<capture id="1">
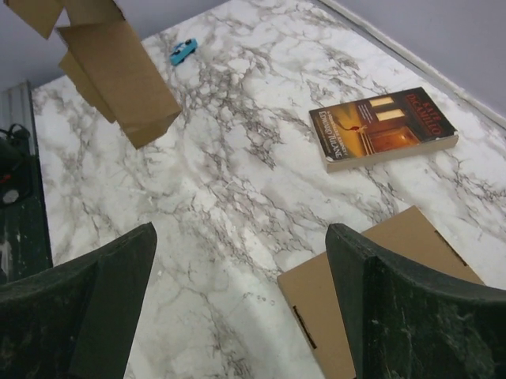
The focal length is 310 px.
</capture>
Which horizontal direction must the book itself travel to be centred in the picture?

Left.

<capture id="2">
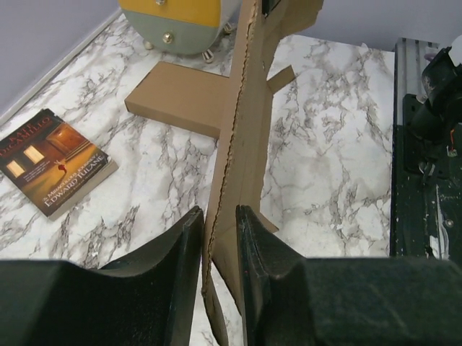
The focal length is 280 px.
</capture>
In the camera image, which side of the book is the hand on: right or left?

Right.

